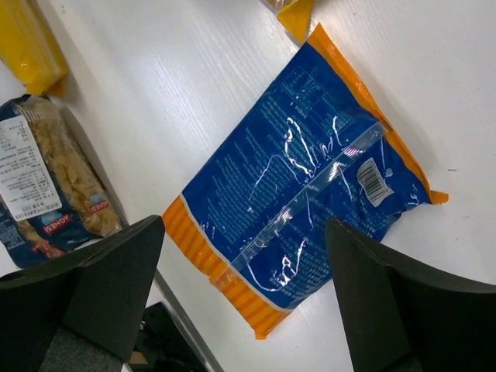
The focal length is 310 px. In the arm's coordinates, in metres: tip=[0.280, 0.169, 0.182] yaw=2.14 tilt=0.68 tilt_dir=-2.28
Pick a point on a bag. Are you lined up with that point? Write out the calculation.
Bag: at (310, 174)
Going straight down, the gripper lands at: (282, 174)
Offset right in the image ≈ 0.025 m
Offset up in the image ≈ 0.002 m
Image right, in the arm's axes = (cos(yaw), sin(yaw)) = (cos(2.14), sin(2.14)) = (-0.539, 0.842)
Image up, in the arm's axes = (-sin(yaw), cos(yaw)) = (-0.842, -0.539)
Move = offset right * image right + offset up * image up = 0.025 * (-0.539, 0.842) + 0.002 * (-0.842, -0.539) = (-0.015, 0.020) m
Target = tip + move = (0.280, 0.169) + (-0.015, 0.020) = (0.265, 0.189) m
Distance to move = sqrt((-0.015)^2 + 0.020^2) = 0.025 m
Lined up (within 0.02 m)? 0.025 >= 0.02, so no
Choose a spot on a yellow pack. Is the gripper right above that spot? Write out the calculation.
Yellow pack: at (27, 42)
Going straight down, the gripper lands at: (282, 174)
Offset right in the image ≈ -0.268 m
Offset up in the image ≈ 0.125 m
Image right, in the arm's axes = (cos(yaw), sin(yaw)) = (cos(2.14), sin(2.14)) = (-0.539, 0.842)
Image up, in the arm's axes = (-sin(yaw), cos(yaw)) = (-0.842, -0.539)
Move = offset right * image right + offset up * image up = -0.268 * (-0.539, 0.842) + 0.125 * (-0.842, -0.539) = (0.039, -0.293) m
Target = tip + move = (0.280, 0.169) + (0.039, -0.293) = (0.319, -0.124) m
Distance to move = sqrt(0.039^2 + (-0.293)^2) = 0.296 m
Lined up (within 0.02 m)? 0.296 >= 0.02, so no
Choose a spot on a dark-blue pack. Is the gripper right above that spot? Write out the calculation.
Dark-blue pack: at (46, 186)
Going straight down, the gripper lands at: (282, 174)
Offset right in the image ≈ -0.242 m
Offset up in the image ≈ -0.020 m
Image right, in the arm's axes = (cos(yaw), sin(yaw)) = (cos(2.14), sin(2.14)) = (-0.539, 0.842)
Image up, in the arm's axes = (-sin(yaw), cos(yaw)) = (-0.842, -0.539)
Move = offset right * image right + offset up * image up = -0.242 * (-0.539, 0.842) + (-0.020) * (-0.842, -0.539) = (0.147, -0.193) m
Target = tip + move = (0.280, 0.169) + (0.147, -0.193) = (0.427, -0.024) m
Distance to move = sqrt(0.147^2 + (-0.193)^2) = 0.243 m
Lined up (within 0.02 m)? 0.243 >= 0.02, so no
